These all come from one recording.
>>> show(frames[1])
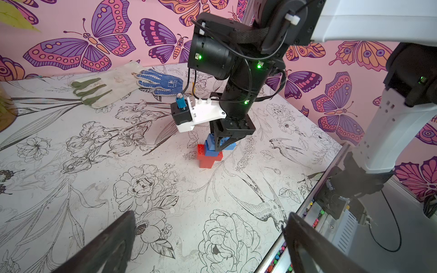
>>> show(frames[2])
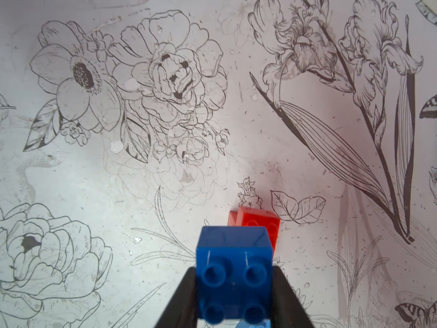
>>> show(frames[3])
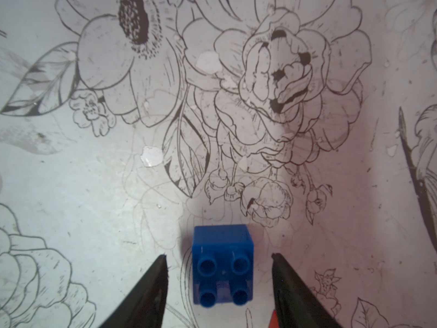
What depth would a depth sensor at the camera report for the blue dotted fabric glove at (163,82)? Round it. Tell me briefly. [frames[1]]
Its depth is about 59 cm.
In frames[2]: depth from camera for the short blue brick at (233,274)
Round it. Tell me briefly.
Close to 8 cm.
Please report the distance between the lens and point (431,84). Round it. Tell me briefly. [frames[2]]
Looks like 23 cm.
